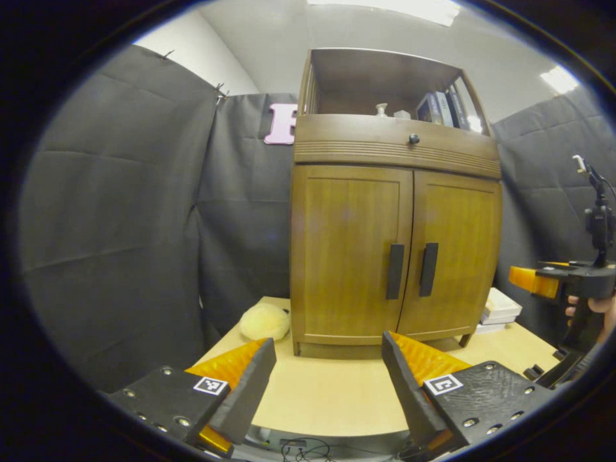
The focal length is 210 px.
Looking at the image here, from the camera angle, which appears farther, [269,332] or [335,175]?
[269,332]

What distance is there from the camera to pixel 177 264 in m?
0.855

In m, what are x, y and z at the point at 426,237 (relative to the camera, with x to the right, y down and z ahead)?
(0.280, 0.017, 0.439)

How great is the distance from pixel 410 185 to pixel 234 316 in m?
1.223

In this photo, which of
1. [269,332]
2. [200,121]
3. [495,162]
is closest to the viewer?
[495,162]

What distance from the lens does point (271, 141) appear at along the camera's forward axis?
1.124 meters

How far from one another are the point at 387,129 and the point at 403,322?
0.564 metres

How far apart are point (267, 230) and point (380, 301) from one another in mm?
784

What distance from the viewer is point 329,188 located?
0.464 meters

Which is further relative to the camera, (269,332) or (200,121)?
(200,121)

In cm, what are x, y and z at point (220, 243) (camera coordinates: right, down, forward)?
(-49.8, 8.1, 110.9)

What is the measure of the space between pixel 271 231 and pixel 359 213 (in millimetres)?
729

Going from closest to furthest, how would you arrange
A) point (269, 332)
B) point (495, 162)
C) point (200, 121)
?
1. point (495, 162)
2. point (269, 332)
3. point (200, 121)

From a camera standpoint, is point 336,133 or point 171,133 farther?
point 171,133

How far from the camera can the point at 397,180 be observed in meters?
0.442

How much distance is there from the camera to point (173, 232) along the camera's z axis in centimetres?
84.1

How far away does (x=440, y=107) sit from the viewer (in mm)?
554

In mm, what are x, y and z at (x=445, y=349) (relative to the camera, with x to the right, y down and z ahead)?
(459, 465, 486)

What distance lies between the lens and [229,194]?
1.101 meters

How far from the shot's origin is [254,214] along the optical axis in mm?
1114

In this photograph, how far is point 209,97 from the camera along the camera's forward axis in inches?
37.46

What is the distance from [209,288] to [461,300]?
1.229 metres

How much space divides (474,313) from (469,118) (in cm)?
73.4
